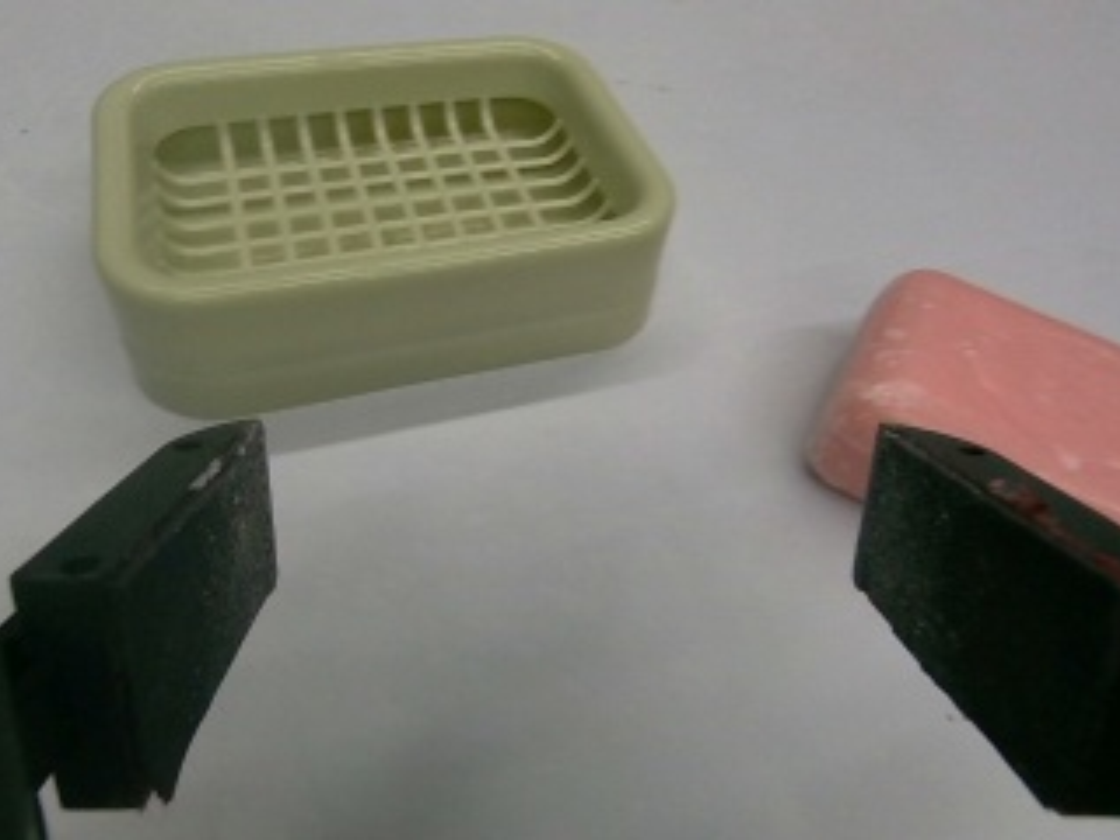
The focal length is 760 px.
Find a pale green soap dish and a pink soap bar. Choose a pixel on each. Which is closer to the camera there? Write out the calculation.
Pale green soap dish: at (383, 211), depth ≈ 18.2 cm
Pink soap bar: at (971, 369), depth ≈ 14.6 cm
Depths: 14.6 < 18.2
Closer: pink soap bar
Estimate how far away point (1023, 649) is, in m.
0.07
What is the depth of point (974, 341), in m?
0.15
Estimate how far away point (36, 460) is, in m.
0.15
